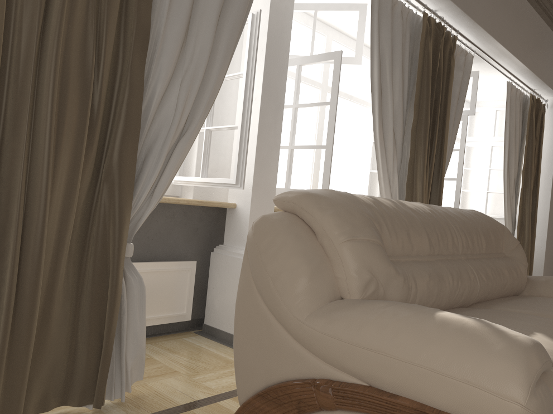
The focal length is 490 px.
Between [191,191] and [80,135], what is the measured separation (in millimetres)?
1362

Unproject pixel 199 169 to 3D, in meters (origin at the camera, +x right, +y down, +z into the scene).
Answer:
(-0.47, -0.23, 3.01)

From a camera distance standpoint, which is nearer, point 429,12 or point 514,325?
point 514,325

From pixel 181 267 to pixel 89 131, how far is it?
128cm

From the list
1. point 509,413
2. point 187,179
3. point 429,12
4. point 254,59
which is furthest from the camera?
point 429,12

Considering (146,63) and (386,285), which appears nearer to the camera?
(386,285)

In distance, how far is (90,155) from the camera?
1722mm

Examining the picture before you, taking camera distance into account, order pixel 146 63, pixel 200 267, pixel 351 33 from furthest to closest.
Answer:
pixel 351 33 > pixel 200 267 > pixel 146 63

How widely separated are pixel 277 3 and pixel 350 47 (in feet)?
4.90

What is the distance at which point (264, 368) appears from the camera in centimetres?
164

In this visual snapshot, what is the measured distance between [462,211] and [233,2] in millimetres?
1579

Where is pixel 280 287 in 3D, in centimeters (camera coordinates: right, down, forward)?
(1, 26, 162)

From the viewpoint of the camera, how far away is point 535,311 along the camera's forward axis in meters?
2.09

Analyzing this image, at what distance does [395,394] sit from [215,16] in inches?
63.3

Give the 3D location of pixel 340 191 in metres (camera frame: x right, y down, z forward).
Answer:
(0.24, -0.06, 1.90)

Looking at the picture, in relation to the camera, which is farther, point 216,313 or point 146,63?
point 216,313

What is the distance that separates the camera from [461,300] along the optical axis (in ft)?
6.89

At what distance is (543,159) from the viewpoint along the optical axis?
5.52 metres

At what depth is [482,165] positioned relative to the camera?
5977 millimetres

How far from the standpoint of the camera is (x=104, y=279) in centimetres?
178

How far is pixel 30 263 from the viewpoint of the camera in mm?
1533

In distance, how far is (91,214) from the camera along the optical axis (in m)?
1.82

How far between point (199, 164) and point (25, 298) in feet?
5.26
